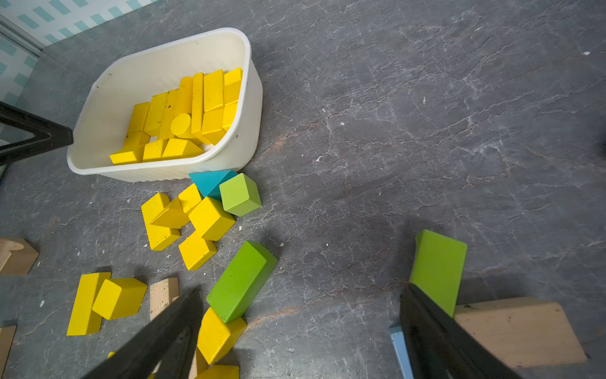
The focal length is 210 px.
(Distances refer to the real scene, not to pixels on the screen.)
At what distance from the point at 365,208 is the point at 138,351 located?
0.611ft

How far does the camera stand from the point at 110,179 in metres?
0.328

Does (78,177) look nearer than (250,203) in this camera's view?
No

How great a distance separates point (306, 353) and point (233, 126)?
20.0 centimetres

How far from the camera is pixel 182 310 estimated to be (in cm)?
7.9

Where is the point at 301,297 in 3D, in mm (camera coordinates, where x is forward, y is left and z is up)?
(199, -4, -99)

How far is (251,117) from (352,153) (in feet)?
0.382

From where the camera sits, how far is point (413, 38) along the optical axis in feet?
0.837

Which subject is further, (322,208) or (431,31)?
(431,31)

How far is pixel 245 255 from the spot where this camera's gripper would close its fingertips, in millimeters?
115

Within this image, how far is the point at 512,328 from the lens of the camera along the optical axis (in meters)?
0.132

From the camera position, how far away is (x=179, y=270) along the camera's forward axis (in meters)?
0.243

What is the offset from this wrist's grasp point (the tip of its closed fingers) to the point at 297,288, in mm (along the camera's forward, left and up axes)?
(108, 1, -43)

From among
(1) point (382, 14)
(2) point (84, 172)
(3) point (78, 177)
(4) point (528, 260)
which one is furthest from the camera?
(3) point (78, 177)

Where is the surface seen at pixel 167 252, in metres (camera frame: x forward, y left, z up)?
(0.256, 0.158, -0.078)

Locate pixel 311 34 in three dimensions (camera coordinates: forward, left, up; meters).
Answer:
(0.305, -0.019, 0.199)

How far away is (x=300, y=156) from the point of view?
0.246 meters

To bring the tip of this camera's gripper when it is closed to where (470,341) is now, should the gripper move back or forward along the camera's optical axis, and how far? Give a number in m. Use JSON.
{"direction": "back", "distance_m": 0.027}

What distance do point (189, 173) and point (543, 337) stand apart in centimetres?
31.0

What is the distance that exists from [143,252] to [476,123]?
15.52 inches

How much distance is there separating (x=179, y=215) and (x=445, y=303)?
0.839 feet

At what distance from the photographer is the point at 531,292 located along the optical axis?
15.6 centimetres

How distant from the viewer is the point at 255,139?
250 millimetres

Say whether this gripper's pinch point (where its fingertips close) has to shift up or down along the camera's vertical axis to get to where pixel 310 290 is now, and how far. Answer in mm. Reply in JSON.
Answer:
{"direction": "down", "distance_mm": 43}

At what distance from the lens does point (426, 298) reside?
88 millimetres

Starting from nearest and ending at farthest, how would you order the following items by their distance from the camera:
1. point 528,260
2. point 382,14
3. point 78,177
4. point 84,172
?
point 528,260 < point 84,172 < point 382,14 < point 78,177

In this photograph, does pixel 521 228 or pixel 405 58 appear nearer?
pixel 521 228
